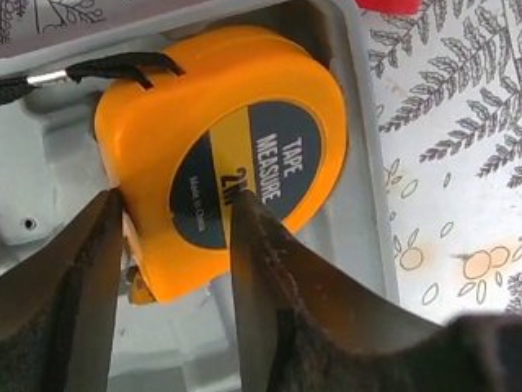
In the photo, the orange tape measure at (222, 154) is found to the right of the gripper.
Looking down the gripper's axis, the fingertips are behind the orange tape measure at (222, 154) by 5 millimeters.
